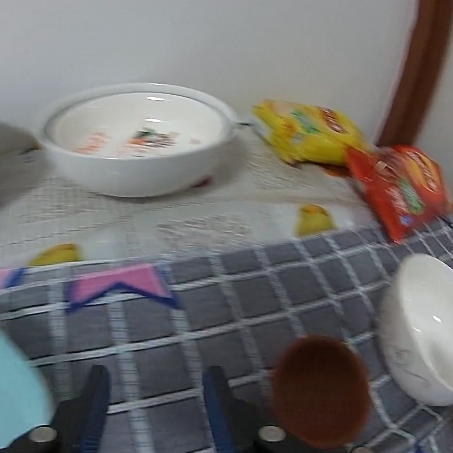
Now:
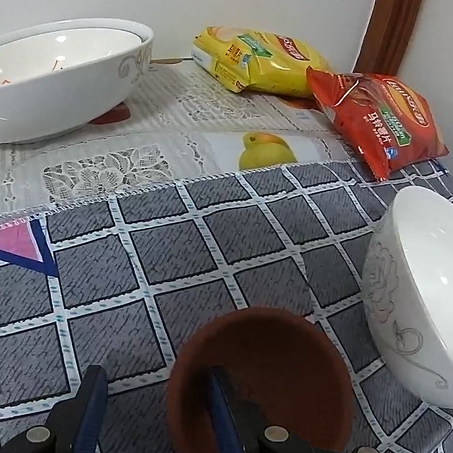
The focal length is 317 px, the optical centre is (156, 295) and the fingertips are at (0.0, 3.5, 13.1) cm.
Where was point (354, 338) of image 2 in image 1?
[371, 358]
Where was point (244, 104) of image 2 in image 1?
[295, 174]
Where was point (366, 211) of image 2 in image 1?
[385, 268]
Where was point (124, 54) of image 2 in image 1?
[219, 143]
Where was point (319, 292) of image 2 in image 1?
[350, 327]
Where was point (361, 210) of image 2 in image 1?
[380, 267]
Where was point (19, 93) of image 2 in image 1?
[139, 165]
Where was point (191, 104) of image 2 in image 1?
[257, 174]
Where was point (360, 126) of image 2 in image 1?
[383, 198]
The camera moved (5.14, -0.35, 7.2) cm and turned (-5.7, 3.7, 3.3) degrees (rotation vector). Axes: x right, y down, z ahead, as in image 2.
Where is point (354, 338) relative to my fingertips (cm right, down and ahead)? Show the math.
Match in image 1: (371, 358)
Lens distortion: too large to triangulate
Estimated depth ≈ 14.4 cm
Right of the camera ≈ 10.6 cm
Down from the camera ≈ 2.3 cm
Offset = (right, down, depth) − fingertips = (10.6, 2.3, 14.4) − (0.0, 3.5, 13.1) = (10.6, -1.2, 1.3) cm
Is that point where the fingertips would close? no
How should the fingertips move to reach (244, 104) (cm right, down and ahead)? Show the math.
Match in image 1: (295, 174)
Lens distortion: too large to triangulate
Estimated depth ≈ 25.8 cm
Right of the camera ≈ 8.5 cm
Down from the camera ≈ -18.5 cm
Offset = (right, down, depth) − fingertips = (8.5, -18.5, 25.8) − (0.0, 3.5, 13.1) = (8.5, -22.0, 12.7) cm
Is that point where the fingertips would close? no
